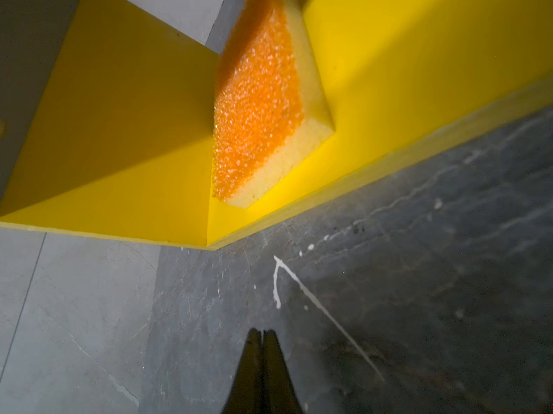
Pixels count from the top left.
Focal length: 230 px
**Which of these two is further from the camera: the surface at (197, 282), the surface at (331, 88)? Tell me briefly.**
The surface at (197, 282), I'd say.

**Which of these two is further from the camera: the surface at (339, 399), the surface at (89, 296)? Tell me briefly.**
The surface at (89, 296), I'd say.

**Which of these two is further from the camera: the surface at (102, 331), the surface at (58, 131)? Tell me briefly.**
The surface at (102, 331), I'd say.

